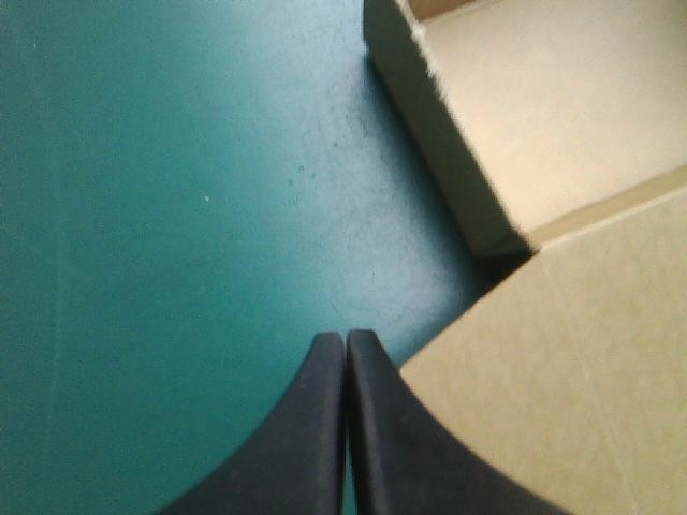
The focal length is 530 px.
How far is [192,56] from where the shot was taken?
1.276ft

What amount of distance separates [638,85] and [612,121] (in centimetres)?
3.3

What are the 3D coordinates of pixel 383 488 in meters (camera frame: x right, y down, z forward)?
(0.005, 0.030, 0.063)

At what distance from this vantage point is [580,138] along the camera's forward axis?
36.5 centimetres

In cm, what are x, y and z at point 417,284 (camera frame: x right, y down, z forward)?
(5.1, 3.6, 34.9)

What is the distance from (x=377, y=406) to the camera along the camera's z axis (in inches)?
3.33

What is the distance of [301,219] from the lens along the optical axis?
360 millimetres

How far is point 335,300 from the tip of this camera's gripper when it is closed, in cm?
22.8

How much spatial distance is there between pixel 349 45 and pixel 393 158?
9.2cm

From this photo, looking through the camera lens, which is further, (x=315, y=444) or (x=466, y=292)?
(x=466, y=292)

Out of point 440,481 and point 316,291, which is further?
point 316,291

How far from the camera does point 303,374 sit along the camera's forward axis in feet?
0.312

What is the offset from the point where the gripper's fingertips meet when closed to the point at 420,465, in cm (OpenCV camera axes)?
(0.9, -0.2, -5.2)

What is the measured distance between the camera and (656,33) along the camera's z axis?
0.378 meters

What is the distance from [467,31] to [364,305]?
0.685 ft

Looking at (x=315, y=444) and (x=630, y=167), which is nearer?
(x=315, y=444)

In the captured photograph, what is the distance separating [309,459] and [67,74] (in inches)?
15.67

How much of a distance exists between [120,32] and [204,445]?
297 millimetres

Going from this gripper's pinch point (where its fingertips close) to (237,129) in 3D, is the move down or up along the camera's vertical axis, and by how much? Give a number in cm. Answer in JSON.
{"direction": "up", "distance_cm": 10.4}

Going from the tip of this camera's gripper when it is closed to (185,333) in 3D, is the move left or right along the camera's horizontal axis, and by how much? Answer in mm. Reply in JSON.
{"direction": "left", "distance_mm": 101}

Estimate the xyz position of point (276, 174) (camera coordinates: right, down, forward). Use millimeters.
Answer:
(-44, -39, 368)

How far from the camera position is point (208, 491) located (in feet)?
0.205

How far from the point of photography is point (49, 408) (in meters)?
0.335

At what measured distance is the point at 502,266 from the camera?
34.9cm

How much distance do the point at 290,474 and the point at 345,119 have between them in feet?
1.081
